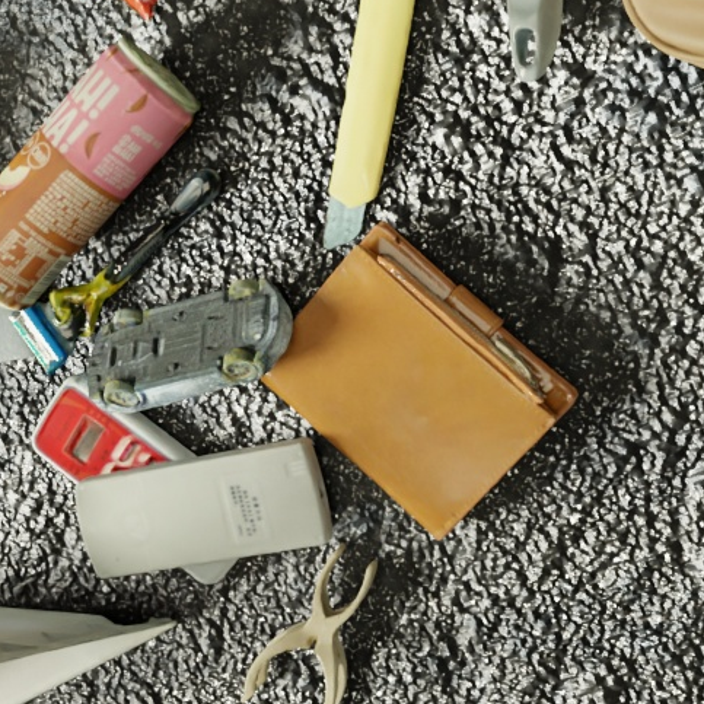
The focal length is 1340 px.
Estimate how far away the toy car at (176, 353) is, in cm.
70.0
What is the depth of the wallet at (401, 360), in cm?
67.2
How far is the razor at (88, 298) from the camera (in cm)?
72.2
